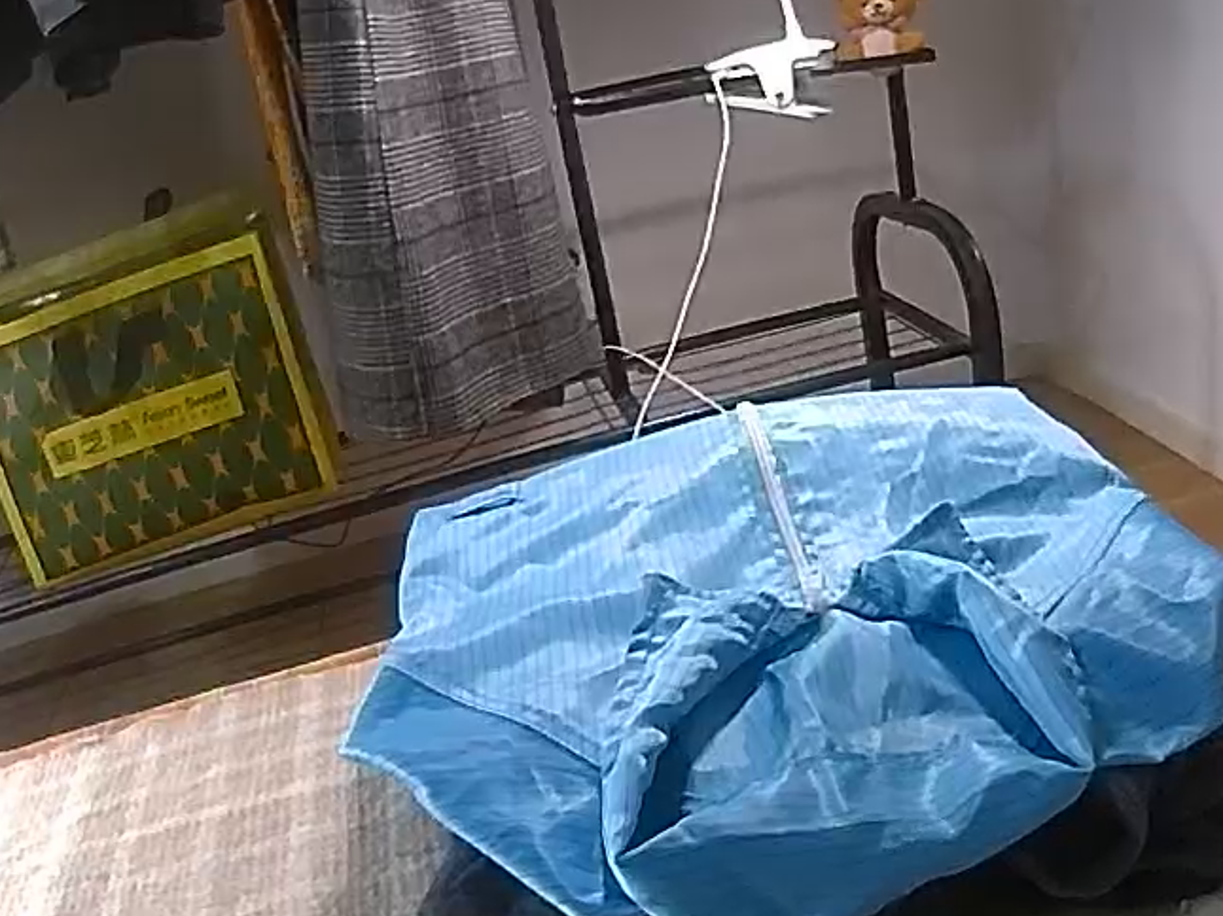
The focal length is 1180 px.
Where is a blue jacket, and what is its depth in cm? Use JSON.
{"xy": [809, 669], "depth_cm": 40.3}
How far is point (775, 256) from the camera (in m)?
1.606
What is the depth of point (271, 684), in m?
0.651
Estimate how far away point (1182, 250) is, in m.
1.313
